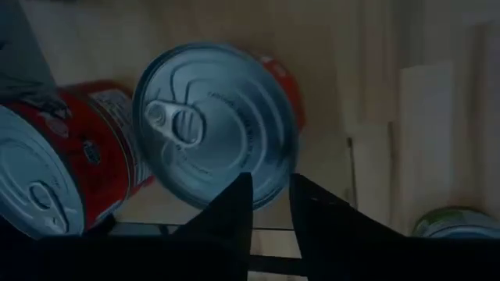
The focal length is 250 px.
For the tin at pixel (x=454, y=222) to come late in a sideways sweep across the picture, which side should the sweep start on, left or right? Left.
If the salmon can at pixel (x=73, y=167) were moved to the opposite side of the gripper, would it then be to the right of the gripper from the camera's view? Yes.
